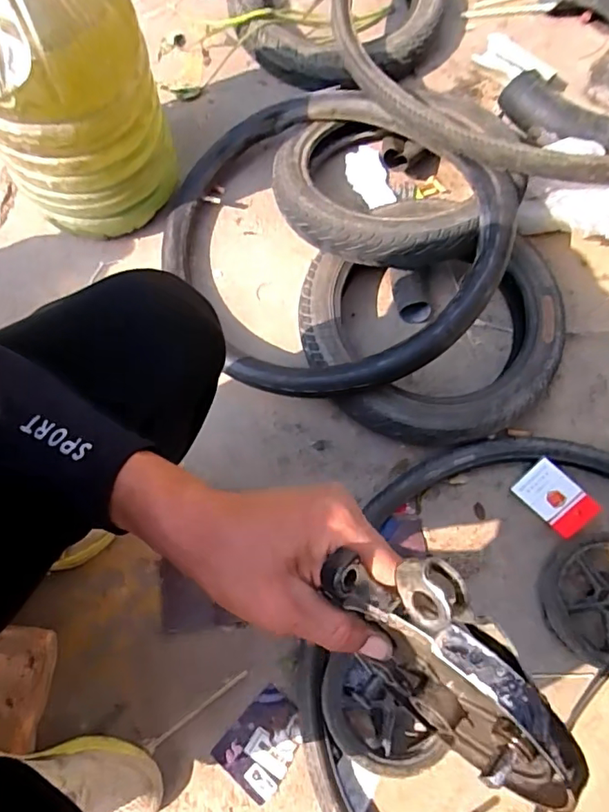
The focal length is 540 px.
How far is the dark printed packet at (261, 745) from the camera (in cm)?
62.5
